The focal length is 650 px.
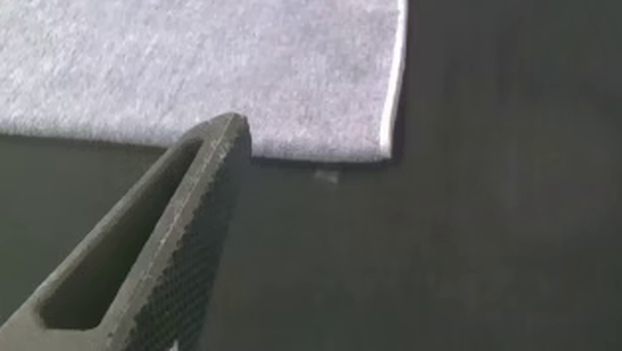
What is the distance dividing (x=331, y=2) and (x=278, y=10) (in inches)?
1.62

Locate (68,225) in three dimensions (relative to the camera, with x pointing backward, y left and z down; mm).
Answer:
(-404, 137, 29)

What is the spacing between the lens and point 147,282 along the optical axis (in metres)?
0.09

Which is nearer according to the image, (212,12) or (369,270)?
(369,270)

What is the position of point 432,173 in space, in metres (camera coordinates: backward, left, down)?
(-0.392, -0.076, -0.001)

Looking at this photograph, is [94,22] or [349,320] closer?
[349,320]

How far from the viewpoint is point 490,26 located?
1.561 ft

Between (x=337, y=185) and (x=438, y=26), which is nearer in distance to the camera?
(x=337, y=185)

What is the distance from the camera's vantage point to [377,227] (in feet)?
1.22

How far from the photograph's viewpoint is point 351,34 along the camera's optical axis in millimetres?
475

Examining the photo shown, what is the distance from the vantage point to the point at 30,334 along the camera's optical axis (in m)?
0.09

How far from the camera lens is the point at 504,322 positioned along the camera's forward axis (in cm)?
32.5

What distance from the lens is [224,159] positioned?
4.55 inches

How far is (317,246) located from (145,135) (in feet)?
0.46

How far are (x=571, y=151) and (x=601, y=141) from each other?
23mm

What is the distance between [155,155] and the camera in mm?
429

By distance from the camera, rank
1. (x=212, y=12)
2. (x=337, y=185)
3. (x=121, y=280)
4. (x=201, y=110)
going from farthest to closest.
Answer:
(x=212, y=12) > (x=201, y=110) > (x=337, y=185) > (x=121, y=280)

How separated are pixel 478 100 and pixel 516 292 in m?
0.15

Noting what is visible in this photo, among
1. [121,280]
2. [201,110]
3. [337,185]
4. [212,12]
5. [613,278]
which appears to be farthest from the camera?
[212,12]

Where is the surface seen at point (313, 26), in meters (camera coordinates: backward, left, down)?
(-0.486, -0.004, -0.111)

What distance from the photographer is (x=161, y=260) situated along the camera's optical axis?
94 mm

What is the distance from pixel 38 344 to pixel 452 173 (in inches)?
12.99

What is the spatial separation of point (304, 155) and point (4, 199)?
18.0 centimetres
